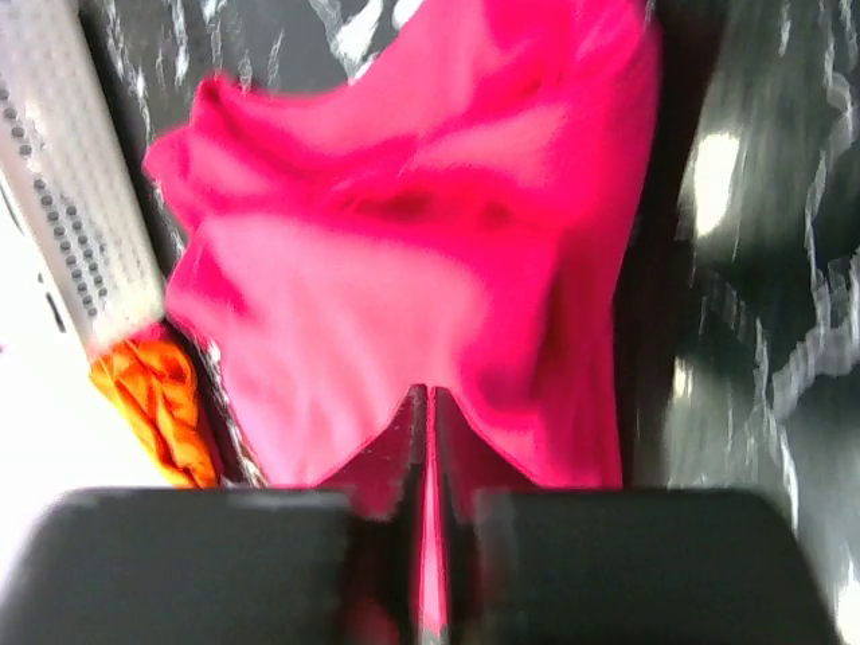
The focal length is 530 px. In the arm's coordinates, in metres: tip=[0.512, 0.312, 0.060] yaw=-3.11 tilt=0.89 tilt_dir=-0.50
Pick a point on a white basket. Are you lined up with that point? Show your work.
White basket: pixel (63, 174)
Going straight down, the gripper lands at: (451, 384)
Gap right in the picture ≈ -0.375 m
Gap up in the picture ≈ 0.017 m
Picture right, in the arm's axes = (cos(yaw), sin(yaw)) = (cos(-3.11), sin(-3.11)) = (-1.000, -0.032)
Picture up, in the arm's axes = (-sin(yaw), cos(yaw)) = (0.032, -1.000)
Move = gap right · picture right + gap up · picture up = -0.375 · (-1.000, -0.032) + 0.017 · (0.032, -1.000) = (0.376, -0.005) m
Goal = tip + move = (0.512, 0.312) + (0.376, -0.005) = (0.888, 0.307) m
Length of the move = √(0.376² + (-0.005)²) = 0.376 m
Lined up (within 0.02 m)? 0.376 ≥ 0.02, so no
